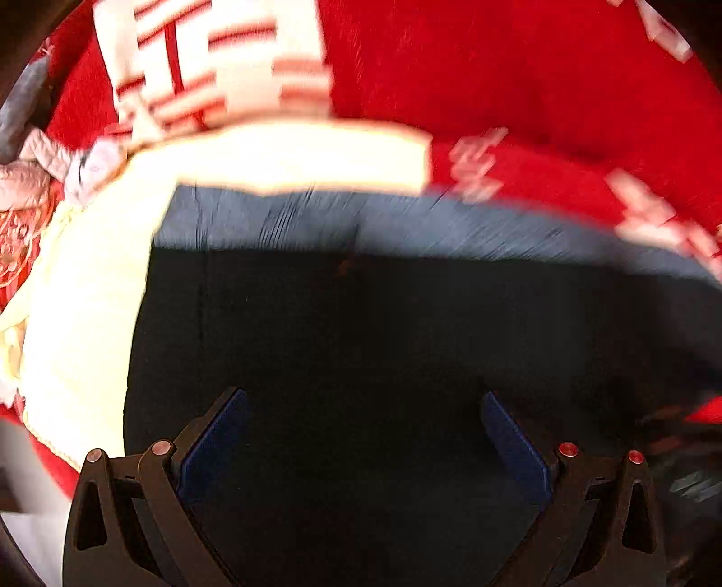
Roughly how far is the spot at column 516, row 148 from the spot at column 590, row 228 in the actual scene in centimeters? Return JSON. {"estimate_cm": 12.3}
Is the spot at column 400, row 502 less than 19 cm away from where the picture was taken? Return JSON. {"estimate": true}
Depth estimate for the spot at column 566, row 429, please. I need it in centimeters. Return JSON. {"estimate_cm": 10.9}
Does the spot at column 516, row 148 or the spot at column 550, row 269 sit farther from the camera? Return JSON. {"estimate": "spot at column 516, row 148"}
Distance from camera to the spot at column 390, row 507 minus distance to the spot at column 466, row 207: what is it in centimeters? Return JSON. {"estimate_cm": -6.2}
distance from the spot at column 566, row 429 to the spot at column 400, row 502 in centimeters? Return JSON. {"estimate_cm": 9.5}
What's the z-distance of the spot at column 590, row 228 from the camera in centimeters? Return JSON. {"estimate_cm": 16.4}
